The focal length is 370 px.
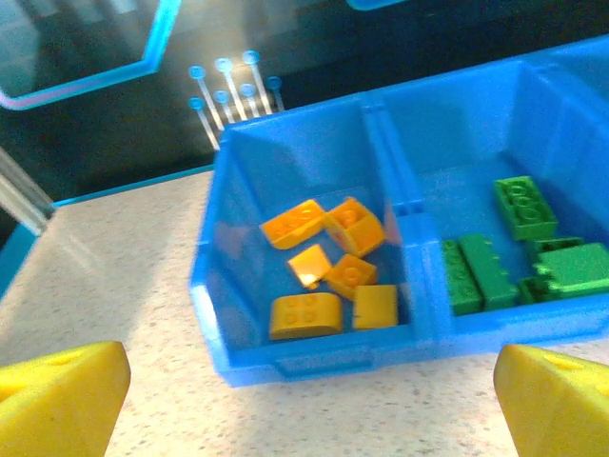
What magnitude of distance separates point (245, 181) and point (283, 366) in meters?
0.196

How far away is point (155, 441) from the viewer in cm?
29.2

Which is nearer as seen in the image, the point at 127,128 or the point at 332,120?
the point at 332,120

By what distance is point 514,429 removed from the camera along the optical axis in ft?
0.278

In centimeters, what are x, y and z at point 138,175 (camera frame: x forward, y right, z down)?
(58.3, -26.3, -8.3)

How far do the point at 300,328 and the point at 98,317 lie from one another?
0.779 feet

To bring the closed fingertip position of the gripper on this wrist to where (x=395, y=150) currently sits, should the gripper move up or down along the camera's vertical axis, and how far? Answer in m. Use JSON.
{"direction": "up", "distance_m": 0.095}

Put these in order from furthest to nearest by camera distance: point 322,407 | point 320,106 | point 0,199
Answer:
point 0,199 > point 320,106 > point 322,407

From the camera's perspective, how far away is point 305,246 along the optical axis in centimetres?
38.6

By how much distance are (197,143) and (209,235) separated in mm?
319

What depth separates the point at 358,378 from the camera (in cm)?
28.9

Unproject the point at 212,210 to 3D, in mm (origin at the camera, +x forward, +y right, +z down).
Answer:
(294, -73, -14)

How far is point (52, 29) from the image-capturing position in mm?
434

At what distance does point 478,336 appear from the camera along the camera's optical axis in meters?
0.238

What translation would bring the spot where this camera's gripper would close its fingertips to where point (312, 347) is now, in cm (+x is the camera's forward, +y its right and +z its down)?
(16.1, 0.4, 4.7)

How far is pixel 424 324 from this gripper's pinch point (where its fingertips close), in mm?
162

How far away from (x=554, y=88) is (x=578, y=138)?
0.156ft

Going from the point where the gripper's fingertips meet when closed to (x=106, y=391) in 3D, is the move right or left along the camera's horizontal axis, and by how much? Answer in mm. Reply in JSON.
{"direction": "left", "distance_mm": 47}

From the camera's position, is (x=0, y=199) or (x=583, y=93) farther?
(x=0, y=199)

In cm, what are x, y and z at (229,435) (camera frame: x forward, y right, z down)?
(28.2, -5.7, 15.9)

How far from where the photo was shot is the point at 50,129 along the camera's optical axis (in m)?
0.519

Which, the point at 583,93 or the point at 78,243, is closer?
the point at 583,93

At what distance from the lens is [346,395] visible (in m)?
0.282

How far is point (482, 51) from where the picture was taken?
0.486m

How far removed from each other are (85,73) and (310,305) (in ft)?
1.378

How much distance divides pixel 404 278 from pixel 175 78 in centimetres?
40.7

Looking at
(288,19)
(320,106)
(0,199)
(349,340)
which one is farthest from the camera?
(0,199)
